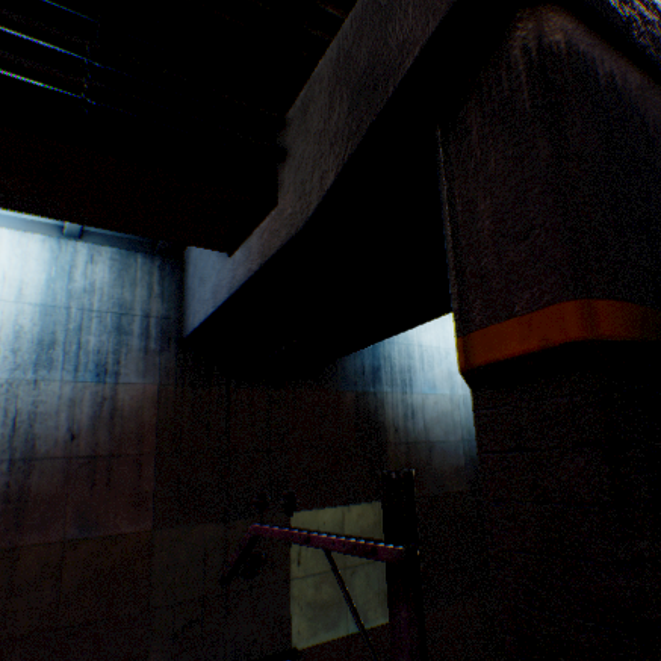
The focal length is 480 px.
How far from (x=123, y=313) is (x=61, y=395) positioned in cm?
206

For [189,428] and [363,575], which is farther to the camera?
[363,575]

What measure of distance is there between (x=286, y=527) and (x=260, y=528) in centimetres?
44

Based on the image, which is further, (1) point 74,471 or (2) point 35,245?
(2) point 35,245

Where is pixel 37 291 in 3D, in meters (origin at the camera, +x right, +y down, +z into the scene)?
(-5.77, -0.75, 10.49)

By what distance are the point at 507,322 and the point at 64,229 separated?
1024cm

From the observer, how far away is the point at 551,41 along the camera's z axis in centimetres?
413

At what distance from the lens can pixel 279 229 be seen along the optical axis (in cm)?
716

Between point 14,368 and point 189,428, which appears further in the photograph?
point 189,428

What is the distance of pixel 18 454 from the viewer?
962 cm

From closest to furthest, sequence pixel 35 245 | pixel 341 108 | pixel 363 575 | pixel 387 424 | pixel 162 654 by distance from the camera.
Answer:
pixel 341 108, pixel 162 654, pixel 35 245, pixel 363 575, pixel 387 424

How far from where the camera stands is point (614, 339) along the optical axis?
3.42 metres

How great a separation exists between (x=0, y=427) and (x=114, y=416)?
5.99 feet

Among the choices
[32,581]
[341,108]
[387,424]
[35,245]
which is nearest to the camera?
[341,108]

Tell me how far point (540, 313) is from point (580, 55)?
8.22ft

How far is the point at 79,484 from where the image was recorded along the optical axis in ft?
32.5

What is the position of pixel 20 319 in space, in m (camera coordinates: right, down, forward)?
(-5.94, -0.17, 10.22)

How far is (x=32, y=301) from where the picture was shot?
10.4m

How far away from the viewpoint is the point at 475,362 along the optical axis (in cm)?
423

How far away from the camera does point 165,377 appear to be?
11.2 m

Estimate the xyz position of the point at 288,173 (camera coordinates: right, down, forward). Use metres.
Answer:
(-0.56, -2.21, 7.07)

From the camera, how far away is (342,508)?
40.7 feet

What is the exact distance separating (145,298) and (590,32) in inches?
387
